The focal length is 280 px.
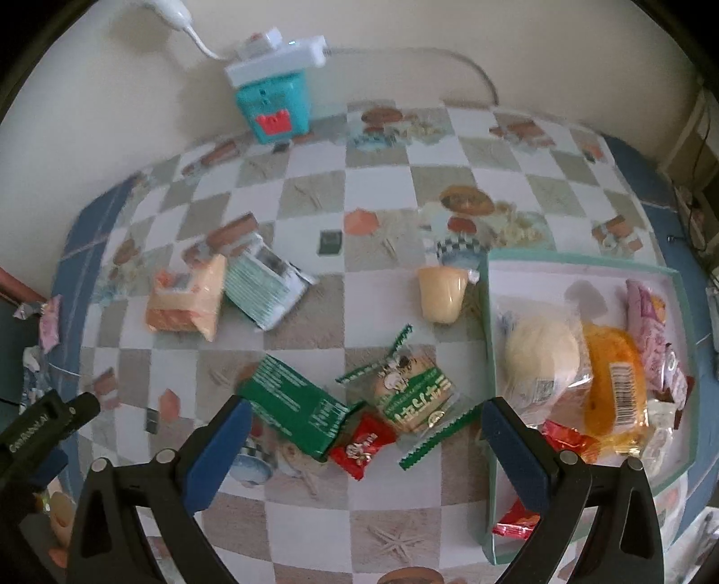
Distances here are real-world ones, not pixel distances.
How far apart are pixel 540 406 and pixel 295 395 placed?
6.18 inches

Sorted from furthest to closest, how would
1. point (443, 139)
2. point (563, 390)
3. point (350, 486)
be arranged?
point (443, 139) → point (350, 486) → point (563, 390)

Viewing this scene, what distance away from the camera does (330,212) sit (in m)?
0.243

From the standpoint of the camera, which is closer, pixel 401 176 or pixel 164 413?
pixel 164 413

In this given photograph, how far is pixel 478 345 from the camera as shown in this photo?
0.194 m

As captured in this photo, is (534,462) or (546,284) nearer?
(534,462)

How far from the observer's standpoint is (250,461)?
0.181 metres

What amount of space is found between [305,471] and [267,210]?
239 millimetres

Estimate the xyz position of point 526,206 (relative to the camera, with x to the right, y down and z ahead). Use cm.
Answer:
(16.4, -11.2, 22.9)

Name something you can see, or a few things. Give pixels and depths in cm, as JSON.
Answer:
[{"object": "teal box", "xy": [274, 106], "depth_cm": 23.6}, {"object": "green pack", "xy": [297, 411], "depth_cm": 16.8}, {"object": "table", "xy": [382, 189], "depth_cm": 24.6}, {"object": "bench", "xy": [387, 508], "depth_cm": 16.3}, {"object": "red packet", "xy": [362, 449], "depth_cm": 16.3}, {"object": "round bun", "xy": [539, 355], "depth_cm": 14.5}]

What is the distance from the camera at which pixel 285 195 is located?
0.841 feet

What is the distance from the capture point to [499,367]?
0.553 ft

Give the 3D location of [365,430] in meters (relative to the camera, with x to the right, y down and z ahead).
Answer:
(0.001, 0.075, 0.173)

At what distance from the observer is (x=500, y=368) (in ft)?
0.551

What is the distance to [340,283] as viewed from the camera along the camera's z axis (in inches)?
8.64

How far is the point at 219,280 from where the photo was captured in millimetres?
198

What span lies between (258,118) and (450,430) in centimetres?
37.2

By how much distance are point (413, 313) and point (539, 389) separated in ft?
0.352
